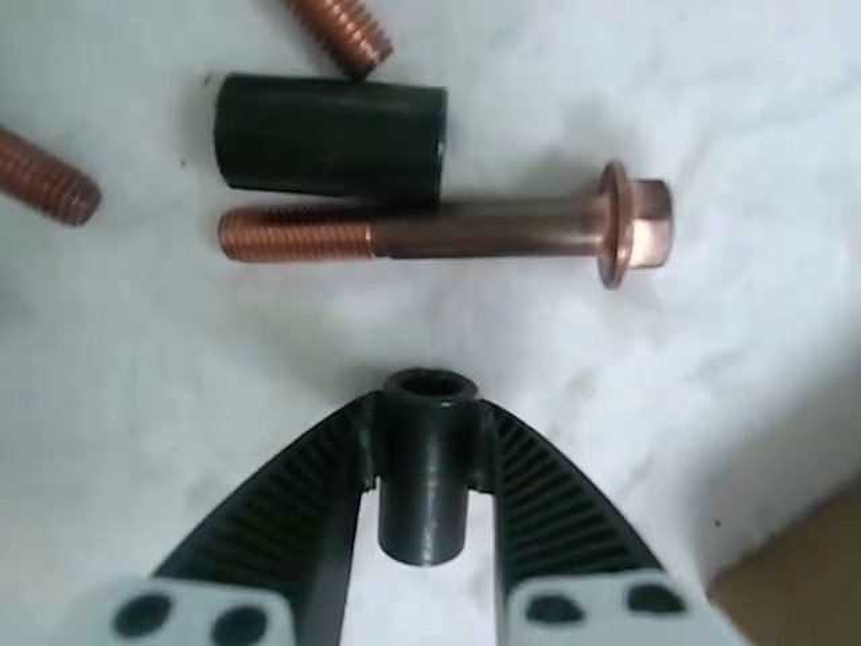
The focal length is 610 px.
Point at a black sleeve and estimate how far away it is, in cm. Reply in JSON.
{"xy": [428, 470], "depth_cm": 11.5}
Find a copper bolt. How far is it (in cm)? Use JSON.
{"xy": [443, 233], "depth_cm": 10.2}
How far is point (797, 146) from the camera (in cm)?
10.4
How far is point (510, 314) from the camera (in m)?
0.118
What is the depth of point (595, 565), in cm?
8.4
